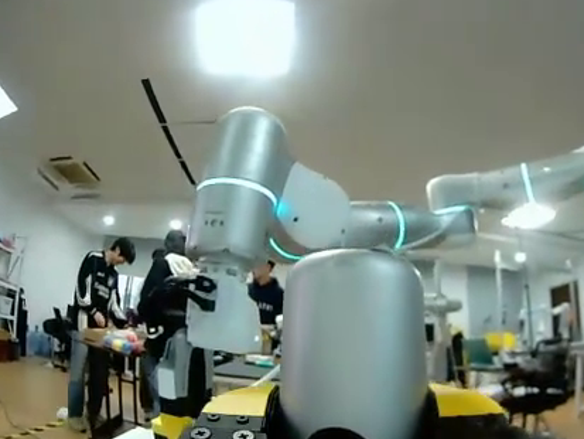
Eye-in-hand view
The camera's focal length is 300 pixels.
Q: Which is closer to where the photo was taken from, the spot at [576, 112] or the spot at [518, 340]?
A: The spot at [576, 112].
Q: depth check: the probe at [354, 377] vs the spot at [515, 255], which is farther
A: The spot at [515, 255].
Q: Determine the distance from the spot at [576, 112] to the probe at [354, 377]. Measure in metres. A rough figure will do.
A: 2.9m.
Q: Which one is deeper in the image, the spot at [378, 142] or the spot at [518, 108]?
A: The spot at [378, 142].
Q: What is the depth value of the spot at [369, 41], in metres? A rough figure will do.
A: 1.7m.
